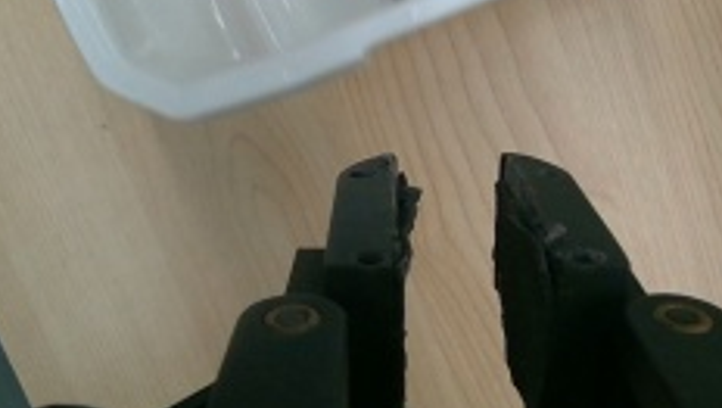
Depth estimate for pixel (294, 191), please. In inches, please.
In this image, the depth of pixel (294, 191) is roughly 10.6 inches.
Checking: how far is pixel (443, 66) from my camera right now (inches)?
The photo places pixel (443, 66) at a depth of 10.1 inches.
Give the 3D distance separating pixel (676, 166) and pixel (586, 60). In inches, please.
The distance from pixel (676, 166) to pixel (586, 60) is 2.1 inches.
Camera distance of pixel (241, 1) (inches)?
The camera's distance to pixel (241, 1) comes out to 10.1 inches.
